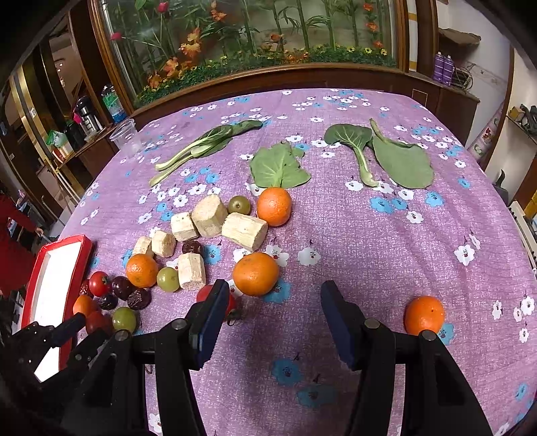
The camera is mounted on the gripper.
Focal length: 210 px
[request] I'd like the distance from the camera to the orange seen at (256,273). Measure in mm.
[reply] 147
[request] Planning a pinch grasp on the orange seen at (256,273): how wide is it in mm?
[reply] 35
